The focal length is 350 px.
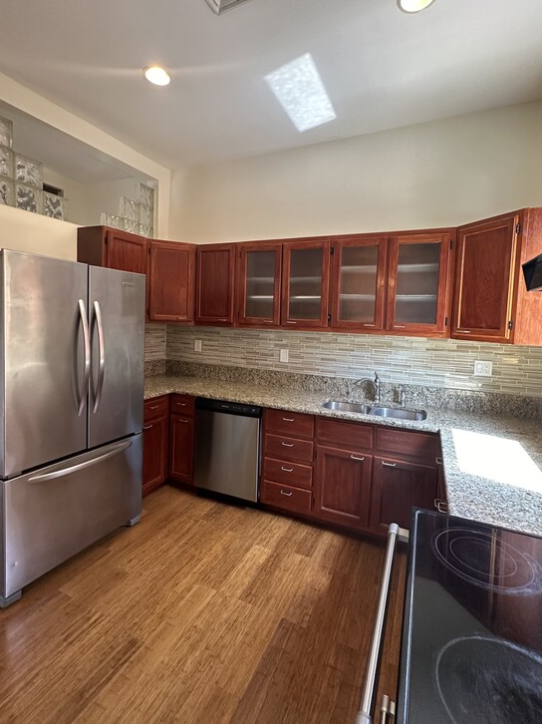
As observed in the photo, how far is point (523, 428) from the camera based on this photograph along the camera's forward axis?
2.24 metres

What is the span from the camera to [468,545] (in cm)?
113

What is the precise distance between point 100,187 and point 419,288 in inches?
126

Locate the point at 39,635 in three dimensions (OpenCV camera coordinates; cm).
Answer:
(-110, 129, 175)

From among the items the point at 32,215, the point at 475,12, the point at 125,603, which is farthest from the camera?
the point at 32,215

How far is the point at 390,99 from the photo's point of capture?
2231 millimetres

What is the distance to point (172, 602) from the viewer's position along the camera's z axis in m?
1.97

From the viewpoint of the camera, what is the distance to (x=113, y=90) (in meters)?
2.21

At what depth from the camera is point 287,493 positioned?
9.03 ft

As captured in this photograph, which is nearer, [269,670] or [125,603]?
[269,670]

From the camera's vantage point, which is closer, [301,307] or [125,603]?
[125,603]

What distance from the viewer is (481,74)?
6.47 ft

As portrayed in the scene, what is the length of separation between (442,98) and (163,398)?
2996 mm

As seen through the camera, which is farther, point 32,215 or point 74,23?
point 32,215

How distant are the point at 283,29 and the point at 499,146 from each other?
5.50 feet

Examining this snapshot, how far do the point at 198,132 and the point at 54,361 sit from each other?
213 centimetres

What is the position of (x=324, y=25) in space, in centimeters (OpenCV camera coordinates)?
(27, -168, 165)

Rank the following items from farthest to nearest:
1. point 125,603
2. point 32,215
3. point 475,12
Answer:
point 32,215 > point 125,603 > point 475,12

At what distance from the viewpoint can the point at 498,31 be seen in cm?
165

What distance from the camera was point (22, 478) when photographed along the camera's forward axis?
1.84m

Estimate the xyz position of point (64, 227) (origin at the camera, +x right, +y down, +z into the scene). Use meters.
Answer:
(-1.62, -1.06, 2.67)

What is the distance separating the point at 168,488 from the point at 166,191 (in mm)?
2909

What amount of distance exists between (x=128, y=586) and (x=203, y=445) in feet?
3.58
